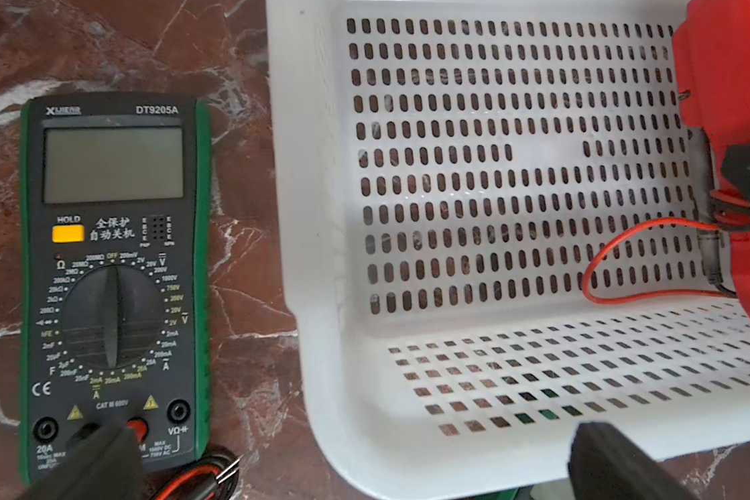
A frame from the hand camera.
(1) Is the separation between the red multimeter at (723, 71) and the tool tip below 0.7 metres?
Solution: Yes
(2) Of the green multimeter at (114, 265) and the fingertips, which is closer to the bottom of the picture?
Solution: The fingertips are closer to the bottom edge than the green multimeter at (114, 265).
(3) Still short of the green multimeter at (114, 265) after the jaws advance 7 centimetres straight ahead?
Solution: Yes
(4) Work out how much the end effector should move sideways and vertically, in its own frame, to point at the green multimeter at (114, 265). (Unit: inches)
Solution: Move 4.4 inches left and 1.4 inches down.
